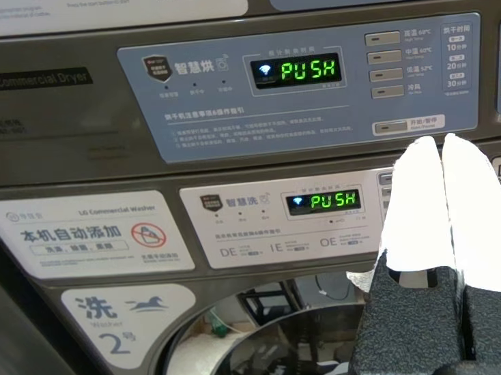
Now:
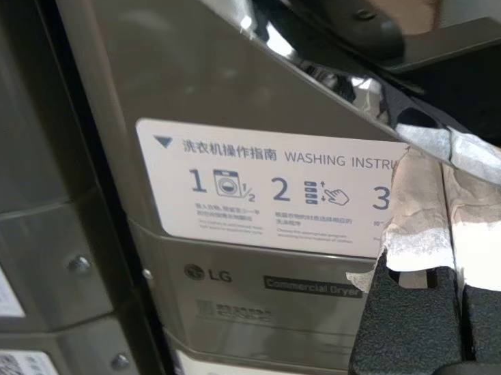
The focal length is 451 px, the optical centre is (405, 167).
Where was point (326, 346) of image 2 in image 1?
[89, 151]
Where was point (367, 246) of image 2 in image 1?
[69, 17]
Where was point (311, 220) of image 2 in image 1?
out of view
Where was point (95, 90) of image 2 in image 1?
out of view
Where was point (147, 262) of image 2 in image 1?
out of view
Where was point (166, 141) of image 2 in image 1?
out of view
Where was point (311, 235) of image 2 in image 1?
[8, 13]
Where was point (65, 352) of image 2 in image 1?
out of view
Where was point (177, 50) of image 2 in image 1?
out of view
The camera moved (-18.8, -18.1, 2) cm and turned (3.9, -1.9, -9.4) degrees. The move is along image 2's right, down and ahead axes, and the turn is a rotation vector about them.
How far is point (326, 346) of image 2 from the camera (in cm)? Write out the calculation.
Same point in image 1: (89, 151)
Lens distortion: small
Without the rotation = (89, 151) rotated by (-3.9, 1.9, 9.4) degrees = (116, 133)
Shift in y = 133 − 346 = -213 px
Pixels from centre = 133 − 167 = -34 px
Depth = (focal length × move down − pixels from centre × move ahead) / shift = (451 × (-18.1) − (-34) × 2) / (-213) = (-8163.1 − (-68)) / (-213) = -8095.1 / (-213) = 38.0 cm
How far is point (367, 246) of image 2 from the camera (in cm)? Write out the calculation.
Same point in image 1: (69, 17)
Lens distortion: small
Without the rotation = (69, 17) rotated by (-3.9, 1.9, 9.4) degrees = (124, 4)
Shift in x = 124 − 367 = -243 px
Pixels from centre = 124 − 405 = -281 px
Depth = (focal length × move right − pixels from centre × move ahead) / shift = (451 × (-18.8) − (-281) × 2) / (-243) = (-8478.8 − (-562)) / (-243) = -7916.8 / (-243) = 32.6 cm
